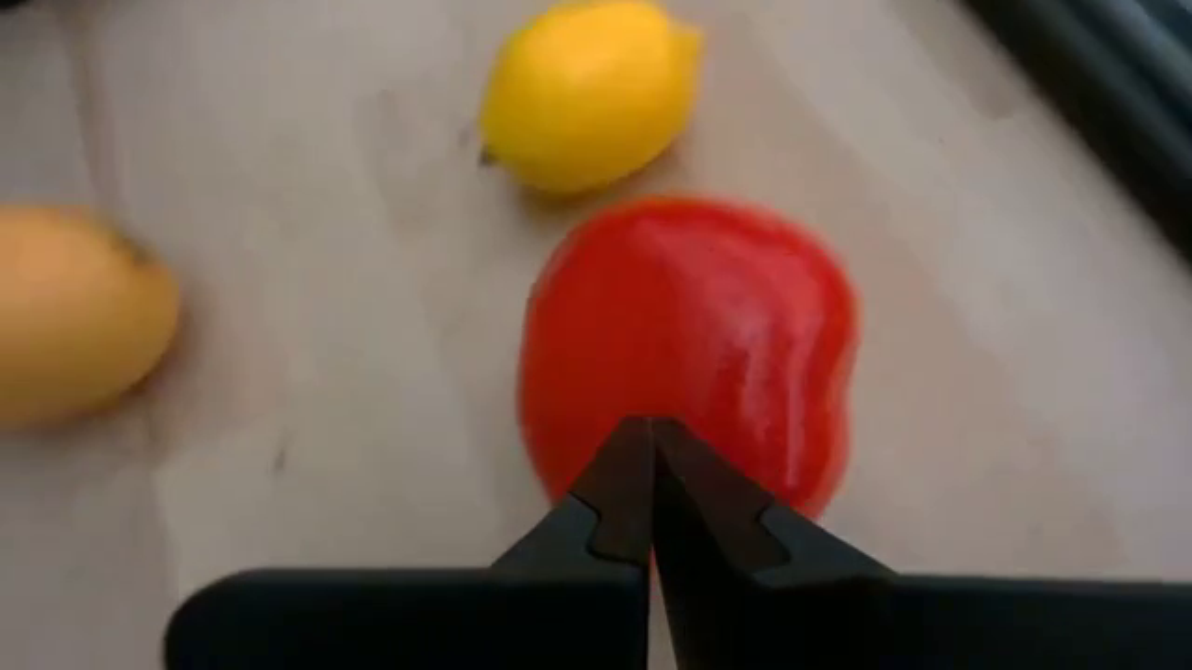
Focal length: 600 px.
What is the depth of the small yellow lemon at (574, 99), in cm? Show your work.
True size ≈ 5.9 cm
Edge pixels: (483, 99), (695, 99)
Size in the image = 695 − 483 = 212 px
Depth = focal length × true size / size in the image = 600 × 5.9 / 212 = 16.7 cm
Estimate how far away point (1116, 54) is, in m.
0.170
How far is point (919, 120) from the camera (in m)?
0.177
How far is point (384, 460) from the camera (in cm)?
16.3
